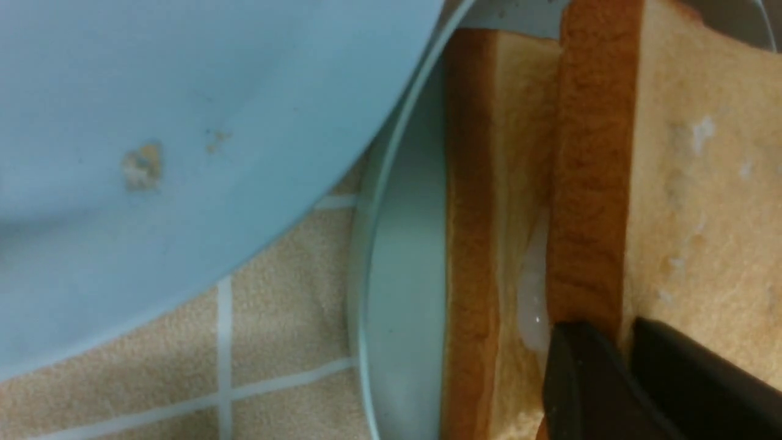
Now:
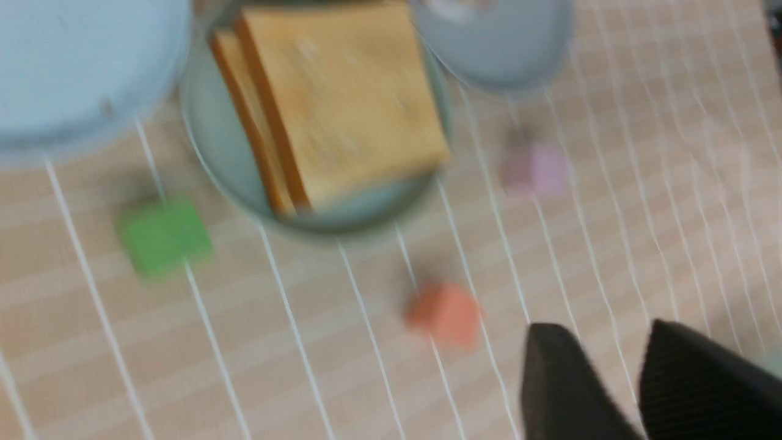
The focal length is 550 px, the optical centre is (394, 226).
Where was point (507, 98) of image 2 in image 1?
out of view
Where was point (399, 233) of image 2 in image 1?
out of view
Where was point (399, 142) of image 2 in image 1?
hidden
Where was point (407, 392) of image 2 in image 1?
out of view
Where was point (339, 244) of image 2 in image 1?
out of view
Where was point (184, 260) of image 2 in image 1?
out of view
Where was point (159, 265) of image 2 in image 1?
out of view
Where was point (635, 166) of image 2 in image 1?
out of view
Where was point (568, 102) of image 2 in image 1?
out of view
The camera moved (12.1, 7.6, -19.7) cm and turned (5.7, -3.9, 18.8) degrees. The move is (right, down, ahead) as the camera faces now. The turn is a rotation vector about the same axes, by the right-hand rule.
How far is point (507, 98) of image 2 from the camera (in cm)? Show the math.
Same point in image 1: out of view, so can't triangulate
Estimated depth ≈ 46.1 cm
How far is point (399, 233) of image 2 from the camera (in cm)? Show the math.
Same point in image 1: out of view, so can't triangulate
Estimated depth ≈ 39.2 cm
